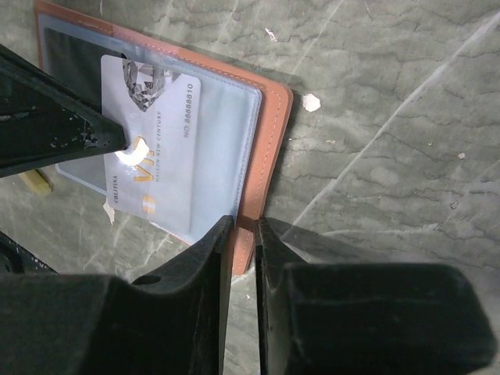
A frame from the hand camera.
> Test item: indicate whether the whitish-grey credit card @ <153, 101> is located left or right of the gripper.
left
> What's the depth to the whitish-grey credit card @ <153, 101> (inches)?
5.7 inches
